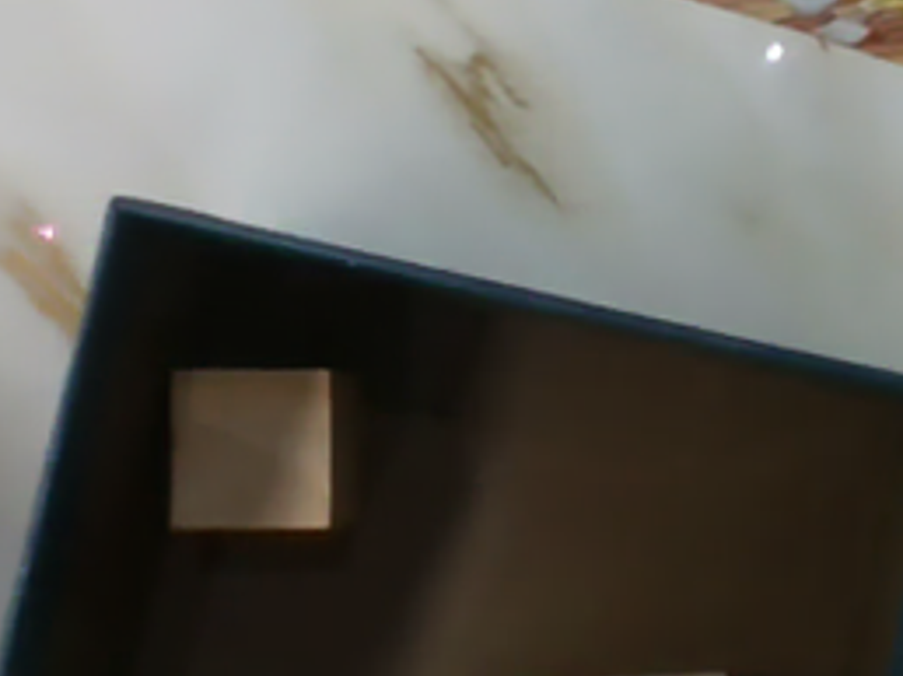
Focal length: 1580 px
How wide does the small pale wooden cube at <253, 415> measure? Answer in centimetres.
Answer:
3.2 cm wide.
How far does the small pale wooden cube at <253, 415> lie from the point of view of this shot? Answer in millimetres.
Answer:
That's 296 mm.
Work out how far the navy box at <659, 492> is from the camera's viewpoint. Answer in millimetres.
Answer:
322 mm.
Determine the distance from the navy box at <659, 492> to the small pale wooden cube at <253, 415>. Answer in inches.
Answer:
Close to 3.3 in.
